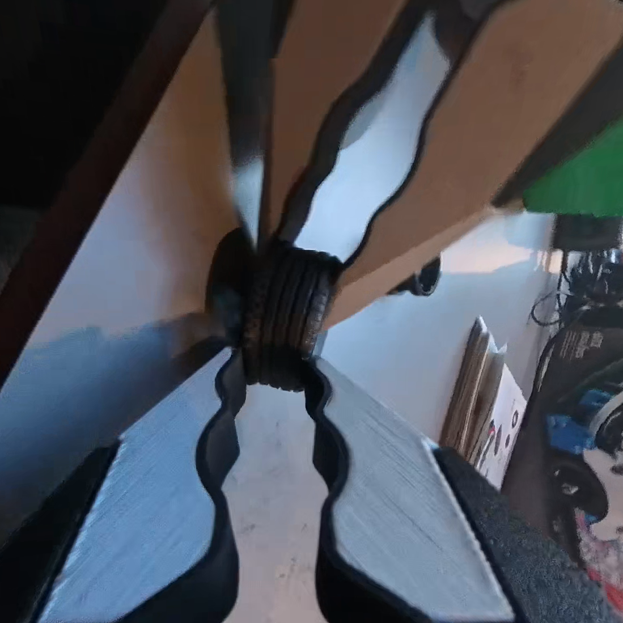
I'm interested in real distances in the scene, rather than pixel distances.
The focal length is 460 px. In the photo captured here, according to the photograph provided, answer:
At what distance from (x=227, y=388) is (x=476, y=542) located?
0.233 ft

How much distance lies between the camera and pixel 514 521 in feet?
0.25

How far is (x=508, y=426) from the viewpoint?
453mm

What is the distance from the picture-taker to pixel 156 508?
0.240ft

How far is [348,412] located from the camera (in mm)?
104

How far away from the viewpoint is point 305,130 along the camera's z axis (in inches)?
5.28

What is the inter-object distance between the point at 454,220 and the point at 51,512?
0.11 metres

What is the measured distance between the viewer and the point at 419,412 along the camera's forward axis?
0.962 ft

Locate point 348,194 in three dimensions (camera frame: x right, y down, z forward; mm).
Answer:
(15, -47, 210)

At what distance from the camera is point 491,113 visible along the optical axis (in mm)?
118

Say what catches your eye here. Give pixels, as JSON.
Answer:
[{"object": "green bin", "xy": [619, 142]}]

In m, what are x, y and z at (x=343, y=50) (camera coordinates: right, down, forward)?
(0.007, -0.061, 0.126)

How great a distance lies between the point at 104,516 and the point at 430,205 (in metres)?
0.10

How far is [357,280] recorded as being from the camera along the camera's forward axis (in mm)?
138
